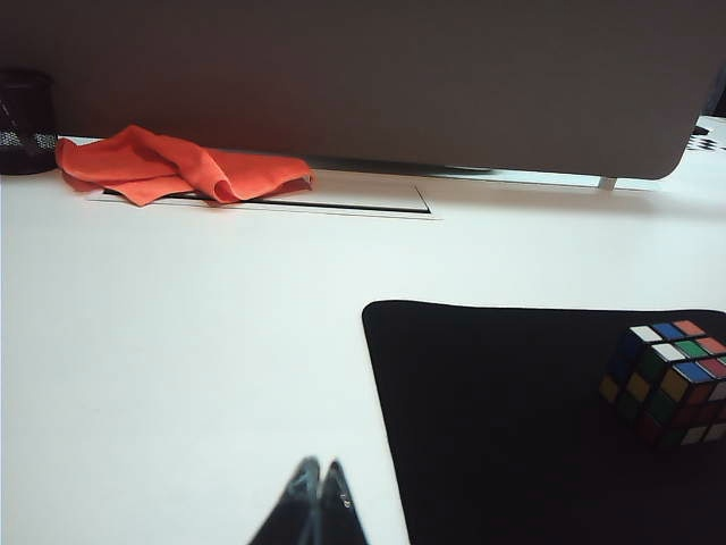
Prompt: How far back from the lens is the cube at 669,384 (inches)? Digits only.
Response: 12.3

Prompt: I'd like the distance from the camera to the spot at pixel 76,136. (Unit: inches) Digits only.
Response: 25.5

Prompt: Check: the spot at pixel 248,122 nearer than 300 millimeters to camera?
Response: No

